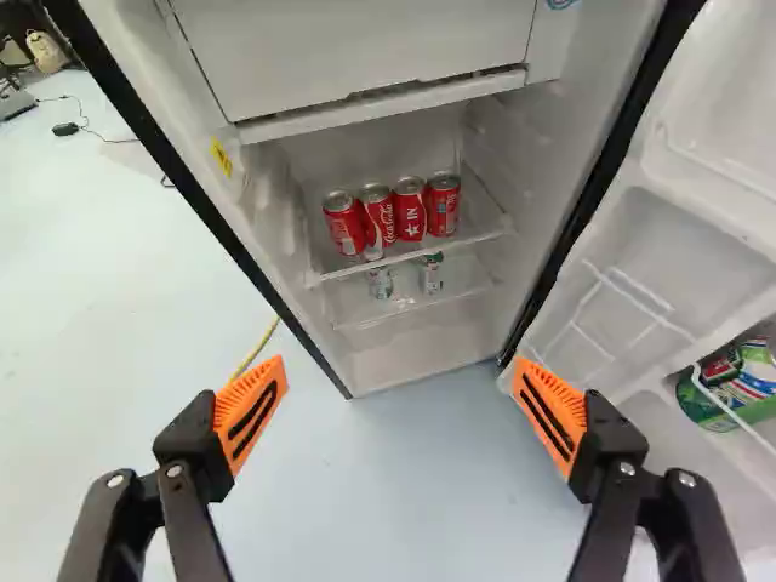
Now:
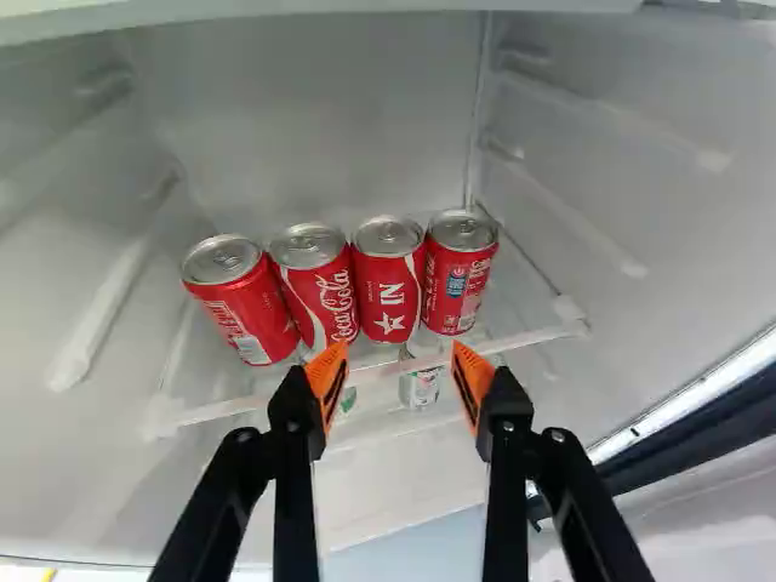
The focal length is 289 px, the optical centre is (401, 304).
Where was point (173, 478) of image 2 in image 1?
[316, 309]
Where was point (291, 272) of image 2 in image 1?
[368, 204]
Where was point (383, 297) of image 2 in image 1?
[408, 215]
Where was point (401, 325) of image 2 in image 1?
[417, 231]
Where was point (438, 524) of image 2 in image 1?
[447, 375]
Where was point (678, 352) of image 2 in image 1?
[545, 230]
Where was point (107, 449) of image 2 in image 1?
[300, 282]
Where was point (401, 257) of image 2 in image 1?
[415, 194]
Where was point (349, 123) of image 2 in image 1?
[380, 120]
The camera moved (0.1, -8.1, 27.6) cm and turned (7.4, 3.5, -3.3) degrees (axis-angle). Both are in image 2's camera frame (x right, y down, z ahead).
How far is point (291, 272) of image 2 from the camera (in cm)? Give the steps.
Match in image 1: (368, 204)
Lens distortion: small
With the camera's turn undone = (368, 204) rotated by (-7.4, -3.5, 3.3) degrees = (356, 241)
Disparity in x = 356 - 291 = 65 px
Pixels from centre = 356 - 401 = -45 px
Depth = (focal length * move right - pixels from centre * move ahead) / disparity = (289 * 0.1 - (-45) * 27.6) / 65 = (28.9 - (-1242)) / 65 = 1270.9 / 65 = 19.6 cm
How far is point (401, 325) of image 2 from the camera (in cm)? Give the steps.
Match in image 1: (417, 231)
Lens distortion: small
With the camera's turn undone = (417, 231) rotated by (-7.4, -3.5, 3.3) degrees = (402, 270)
Disparity in y = 270 - 325 = -55 px
Pixels from centre = 270 - 304 = -34 px
Depth = (focal length * move down - pixels from centre * move ahead) / disparity = (289 * (-8.1) - (-34) * 27.6) / (-55) = (-2340.9 - (-938.4)) / (-55) = -1402.5 / (-55) = 25.5 cm
